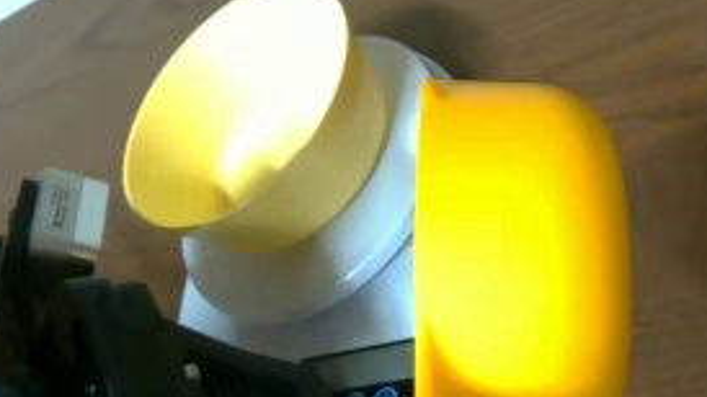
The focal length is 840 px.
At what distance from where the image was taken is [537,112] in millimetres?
120

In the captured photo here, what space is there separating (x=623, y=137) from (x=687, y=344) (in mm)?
92

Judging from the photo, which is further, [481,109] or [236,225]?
[236,225]

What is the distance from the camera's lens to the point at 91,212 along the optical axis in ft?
0.96

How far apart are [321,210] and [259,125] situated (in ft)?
0.26

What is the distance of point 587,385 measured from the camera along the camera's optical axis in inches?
4.19

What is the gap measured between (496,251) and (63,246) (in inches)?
8.05

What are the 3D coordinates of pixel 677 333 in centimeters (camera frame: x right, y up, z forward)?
(10.9, -4.5, 27.1)

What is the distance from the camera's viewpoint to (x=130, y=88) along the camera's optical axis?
1.916 feet

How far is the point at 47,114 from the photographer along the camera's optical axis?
0.64 meters

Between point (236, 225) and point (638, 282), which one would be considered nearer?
point (638, 282)

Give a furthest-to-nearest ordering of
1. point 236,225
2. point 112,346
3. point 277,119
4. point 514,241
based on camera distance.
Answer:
1. point 277,119
2. point 236,225
3. point 112,346
4. point 514,241

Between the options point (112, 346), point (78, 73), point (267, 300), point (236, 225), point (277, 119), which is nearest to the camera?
point (112, 346)

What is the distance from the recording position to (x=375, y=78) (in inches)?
13.59

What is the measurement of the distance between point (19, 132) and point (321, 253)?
0.40 m

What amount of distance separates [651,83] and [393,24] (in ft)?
0.53

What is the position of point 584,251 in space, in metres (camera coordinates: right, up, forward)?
(0.031, -0.007, 0.109)

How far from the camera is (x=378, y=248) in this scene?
32.6 centimetres

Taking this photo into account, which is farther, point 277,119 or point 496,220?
point 277,119

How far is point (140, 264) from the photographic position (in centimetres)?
47.4

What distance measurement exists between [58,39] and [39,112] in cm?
7.8

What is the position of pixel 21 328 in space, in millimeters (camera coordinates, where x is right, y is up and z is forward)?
(-98, -39, 254)

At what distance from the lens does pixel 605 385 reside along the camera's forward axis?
10.8 centimetres
